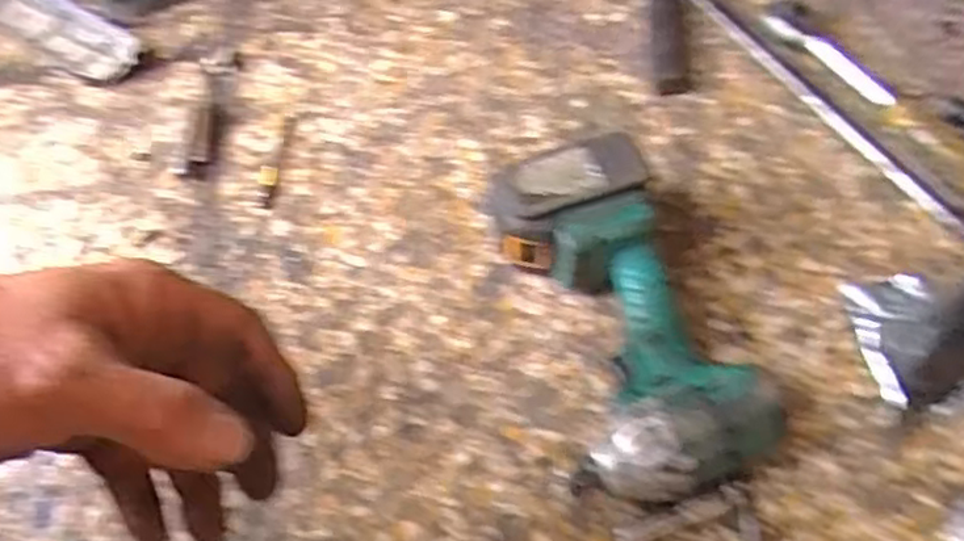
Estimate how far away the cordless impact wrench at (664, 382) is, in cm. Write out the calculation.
Opposite edges: (581, 141), (695, 494)
Real span parallel to the image plane ≈ 25.0 cm
Span in the image = √((695 − 581)² + (494 − 141)²) = 371 px
Focal length ≈ 850 px
Distance from the camera = focal length × real span ÷ span in the image = 850 × 25.0 ÷ 371 = 57.3 cm
